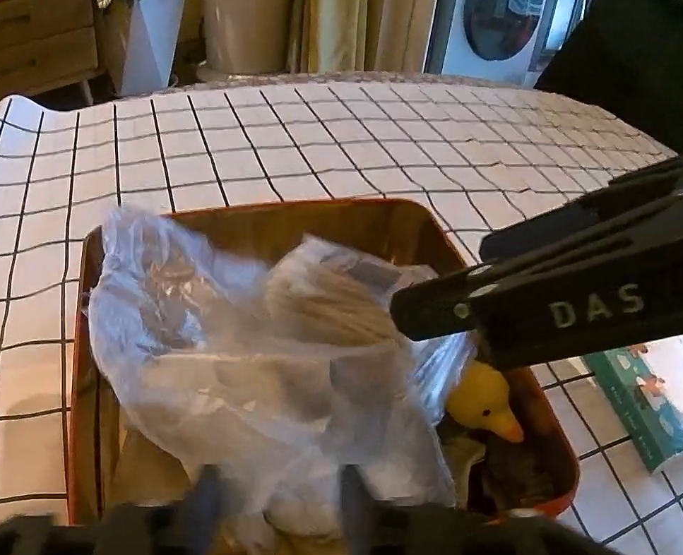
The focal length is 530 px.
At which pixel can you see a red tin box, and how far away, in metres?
(561,446), 0.186 metres

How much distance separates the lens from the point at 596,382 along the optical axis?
0.294 metres

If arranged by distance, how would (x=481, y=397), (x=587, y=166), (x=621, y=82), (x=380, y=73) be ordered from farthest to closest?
(x=621, y=82), (x=380, y=73), (x=587, y=166), (x=481, y=397)

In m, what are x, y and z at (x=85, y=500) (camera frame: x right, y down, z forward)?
(-0.088, 0.076, 0.156)

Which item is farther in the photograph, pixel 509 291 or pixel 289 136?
pixel 289 136

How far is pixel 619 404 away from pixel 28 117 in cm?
54.9

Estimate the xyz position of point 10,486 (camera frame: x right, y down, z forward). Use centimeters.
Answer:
(-14.7, 9.0, 18.8)

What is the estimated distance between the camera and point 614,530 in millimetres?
221

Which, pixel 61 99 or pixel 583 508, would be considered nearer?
pixel 583 508

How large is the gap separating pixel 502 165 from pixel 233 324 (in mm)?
385

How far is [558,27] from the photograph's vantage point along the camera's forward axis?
213.1 cm

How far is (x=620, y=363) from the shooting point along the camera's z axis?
28.2 centimetres

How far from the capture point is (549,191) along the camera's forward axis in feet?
1.528

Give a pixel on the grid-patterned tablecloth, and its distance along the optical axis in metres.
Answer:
(356,128), 0.497 metres

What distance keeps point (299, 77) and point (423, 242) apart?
38.1cm

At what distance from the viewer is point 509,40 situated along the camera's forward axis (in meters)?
1.953

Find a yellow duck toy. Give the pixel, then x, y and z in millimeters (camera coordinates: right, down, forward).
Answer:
[486, 404], at (62, 52, 213)

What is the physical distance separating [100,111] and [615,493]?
535 millimetres

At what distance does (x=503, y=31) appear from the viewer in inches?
74.70

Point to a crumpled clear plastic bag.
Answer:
(229, 361)

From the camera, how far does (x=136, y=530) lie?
7.7 centimetres
